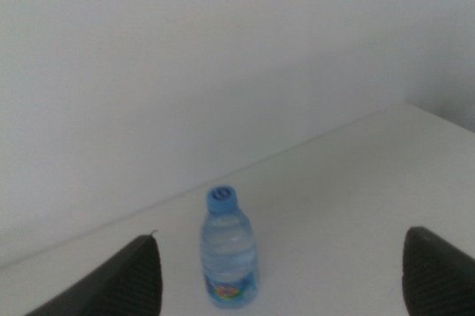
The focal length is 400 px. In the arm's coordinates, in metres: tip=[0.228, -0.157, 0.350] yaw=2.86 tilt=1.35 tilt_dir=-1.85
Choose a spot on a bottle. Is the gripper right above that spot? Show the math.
Bottle: pixel (229, 248)
Going straight down, the gripper lands: below the picture
Offset right in the picture ~ -0.055 m
Offset up in the picture ~ 0.217 m
Picture right, in the arm's axes = (cos(yaw), sin(yaw)) = (cos(2.86), sin(2.86)) = (-0.961, 0.278)
Picture up, in the arm's axes = (-sin(yaw), cos(yaw)) = (-0.278, -0.961)
Move = offset right * picture right + offset up * picture up = -0.055 * (-0.961, 0.278) + 0.217 * (-0.278, -0.961) = (-0.007, -0.224) m
New position = tip + move = (0.228, -0.157) + (-0.007, -0.224) = (0.221, -0.381) m
Distance to move = sqrt((-0.007)**2 + (-0.224)**2) = 0.224 m
Lined up (within 0.02 m)? 0.224 >= 0.02, so no
